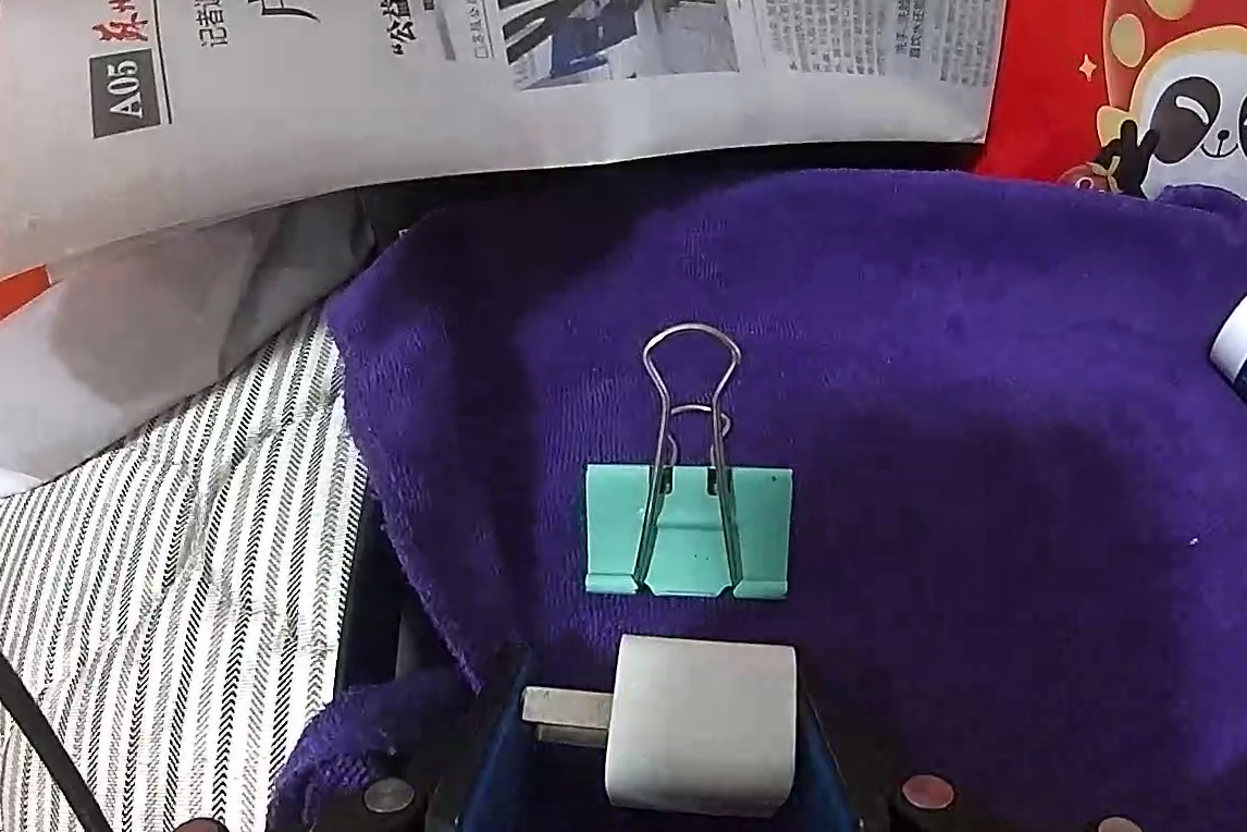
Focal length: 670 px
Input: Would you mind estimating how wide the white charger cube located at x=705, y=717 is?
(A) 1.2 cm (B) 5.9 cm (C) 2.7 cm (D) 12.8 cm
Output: (C) 2.7 cm
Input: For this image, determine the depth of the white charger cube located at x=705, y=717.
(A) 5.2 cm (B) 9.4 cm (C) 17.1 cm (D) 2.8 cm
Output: (B) 9.4 cm
